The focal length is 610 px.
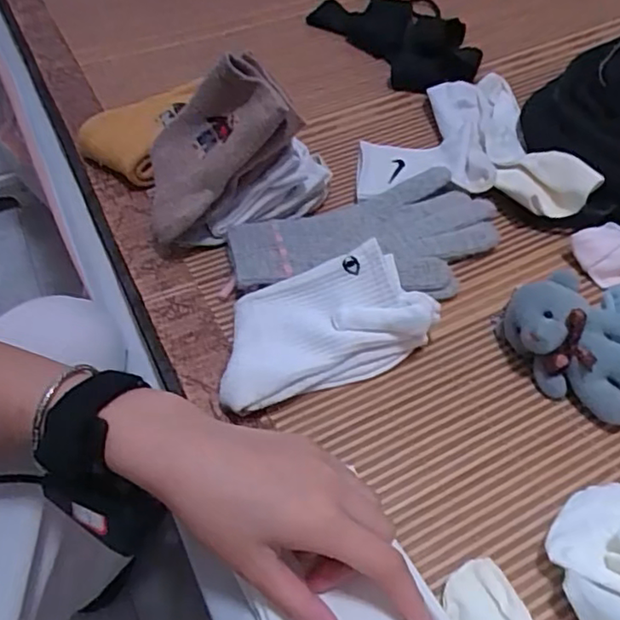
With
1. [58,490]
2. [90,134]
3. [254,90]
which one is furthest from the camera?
[90,134]

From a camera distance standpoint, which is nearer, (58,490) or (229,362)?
(58,490)

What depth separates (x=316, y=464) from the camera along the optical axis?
319mm

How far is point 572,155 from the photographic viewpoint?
0.519 m

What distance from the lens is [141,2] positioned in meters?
0.840

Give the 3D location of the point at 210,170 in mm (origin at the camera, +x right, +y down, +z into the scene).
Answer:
(-77, -108, 472)

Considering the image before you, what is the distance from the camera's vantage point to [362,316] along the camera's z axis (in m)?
0.415

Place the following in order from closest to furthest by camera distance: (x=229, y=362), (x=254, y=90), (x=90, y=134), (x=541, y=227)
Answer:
(x=229, y=362), (x=254, y=90), (x=541, y=227), (x=90, y=134)

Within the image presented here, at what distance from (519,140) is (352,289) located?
27.2 centimetres

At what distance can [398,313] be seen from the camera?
41.0 centimetres

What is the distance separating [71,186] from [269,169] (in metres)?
0.230

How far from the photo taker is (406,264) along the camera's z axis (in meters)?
0.469

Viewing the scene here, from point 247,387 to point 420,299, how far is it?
0.131 metres

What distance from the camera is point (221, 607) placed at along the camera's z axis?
13.51 inches

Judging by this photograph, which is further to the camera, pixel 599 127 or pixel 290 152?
pixel 599 127

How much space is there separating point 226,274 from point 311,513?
0.242 metres

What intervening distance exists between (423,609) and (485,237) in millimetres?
289

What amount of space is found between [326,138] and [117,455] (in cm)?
42.3

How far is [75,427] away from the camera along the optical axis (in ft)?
1.035

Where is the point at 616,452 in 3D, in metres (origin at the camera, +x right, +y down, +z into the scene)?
(0.198, 0.092, 0.392)

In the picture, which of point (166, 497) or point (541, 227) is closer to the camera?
point (166, 497)

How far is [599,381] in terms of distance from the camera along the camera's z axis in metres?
0.391

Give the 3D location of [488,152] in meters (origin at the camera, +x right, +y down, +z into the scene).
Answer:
(0.166, -0.147, 0.565)
